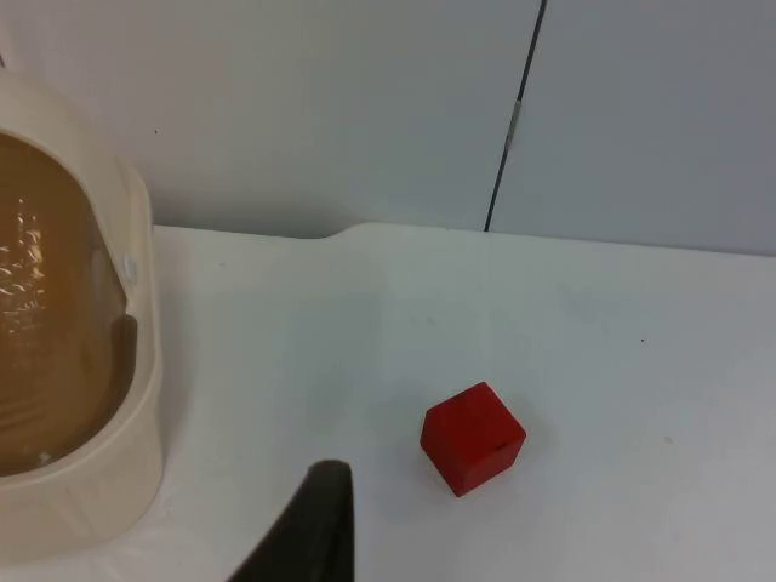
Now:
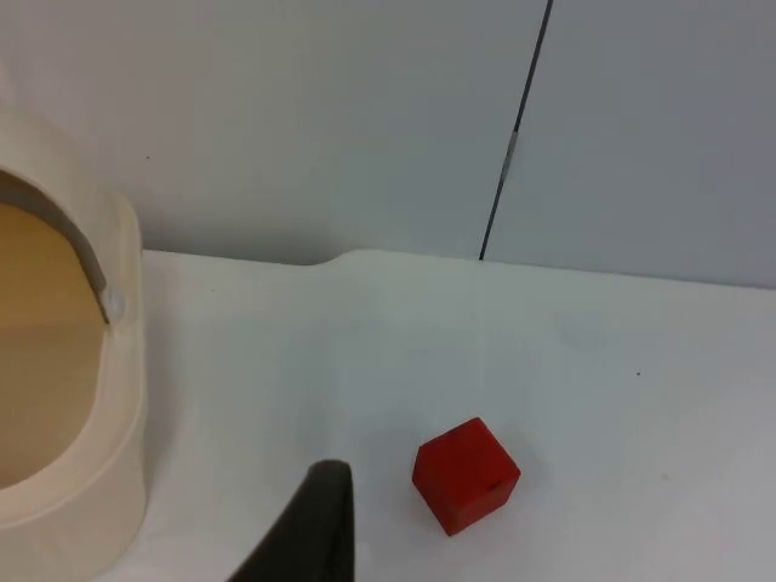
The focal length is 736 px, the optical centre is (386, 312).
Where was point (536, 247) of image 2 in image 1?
[540, 217]
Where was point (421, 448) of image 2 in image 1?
[428, 412]
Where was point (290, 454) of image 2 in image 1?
[301, 420]
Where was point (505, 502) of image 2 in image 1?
[511, 463]
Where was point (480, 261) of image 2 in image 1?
[486, 232]
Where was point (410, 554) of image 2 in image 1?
[419, 515]
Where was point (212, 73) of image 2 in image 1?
[218, 46]
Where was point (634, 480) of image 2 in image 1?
[638, 442]
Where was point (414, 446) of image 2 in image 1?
[422, 410]
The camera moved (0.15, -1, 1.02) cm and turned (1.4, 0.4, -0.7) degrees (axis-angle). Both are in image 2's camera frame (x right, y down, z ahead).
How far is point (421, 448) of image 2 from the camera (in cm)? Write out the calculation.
Match in image 1: (428, 412)
Lens distortion: small
Corrected for the turn = (428, 412) rotated by (-1.4, -0.4, 0.7) degrees = (422, 431)
Disparity in y = 431 − 448 = -17 px
Pixels from centre = 431 − 312 = 119 px
Depth = (focal length × move down − pixels from centre × move ahead) / disparity = (736 × (-1) − 119 × 1.02) / (-17) = (-736 − 121.38) / (-17) = -857.38 / (-17) = 50.4 cm
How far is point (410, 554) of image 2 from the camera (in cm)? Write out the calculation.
Match in image 1: (419, 515)
Lens distortion: small
Corrected for the turn = (419, 515) rotated by (-1.4, -0.4, 0.7) degrees = (411, 535)
Disparity in y = 535 − 554 = -19 px
Pixels from centre = 535 − 312 = 223 px
Depth = (focal length × move down − pixels from centre × move ahead) / disparity = (736 × (-1) − 223 × 1.02) / (-19) = (-736 − 227.46) / (-19) = -963.46 / (-19) = 50.7 cm
